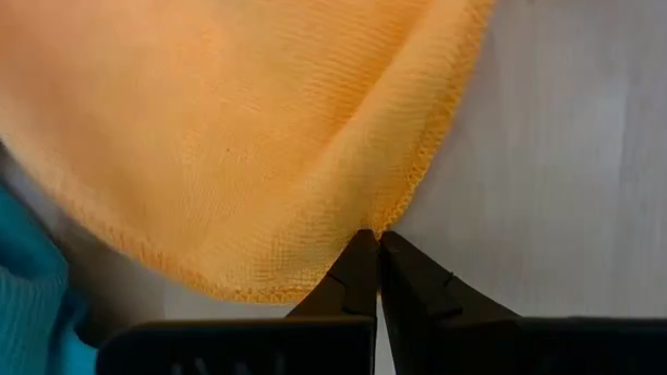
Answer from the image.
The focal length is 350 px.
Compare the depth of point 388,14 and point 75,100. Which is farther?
point 75,100
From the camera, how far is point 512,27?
10.2 cm
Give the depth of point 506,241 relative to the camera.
10.2 cm
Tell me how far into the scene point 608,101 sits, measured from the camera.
9.7 cm
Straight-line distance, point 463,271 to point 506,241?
1.5 cm
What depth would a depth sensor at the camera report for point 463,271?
10.4 cm
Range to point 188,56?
12.0 cm
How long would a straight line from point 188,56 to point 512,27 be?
10.3 cm
